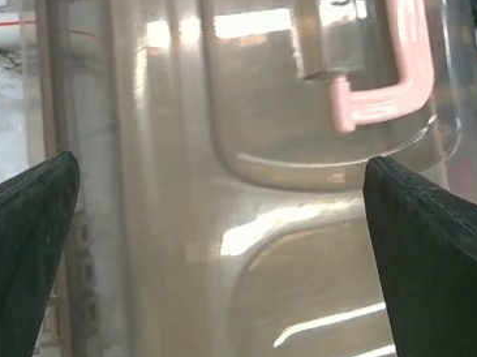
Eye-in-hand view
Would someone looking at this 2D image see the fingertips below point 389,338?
no
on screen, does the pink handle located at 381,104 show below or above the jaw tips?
above
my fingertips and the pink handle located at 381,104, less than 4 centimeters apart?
no
